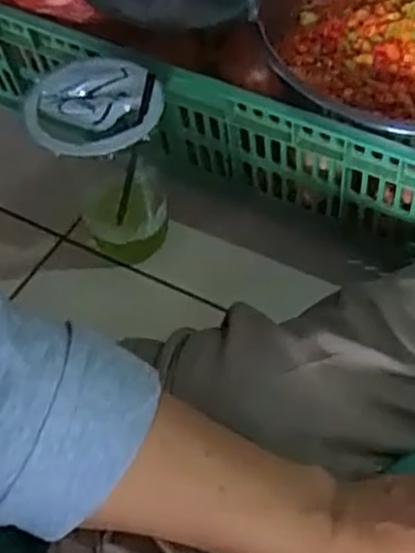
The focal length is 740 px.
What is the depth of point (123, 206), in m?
0.495
